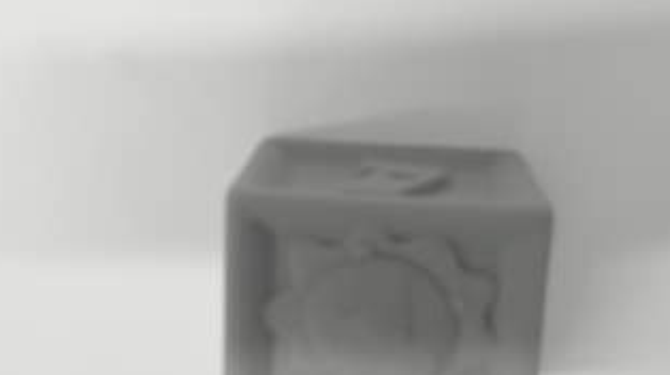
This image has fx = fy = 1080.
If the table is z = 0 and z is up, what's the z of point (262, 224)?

Its height is 0.052 m.

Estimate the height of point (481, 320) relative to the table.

Its height is 0.051 m.

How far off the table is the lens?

It's 0.228 m up.

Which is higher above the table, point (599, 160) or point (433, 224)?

It's point (433, 224).

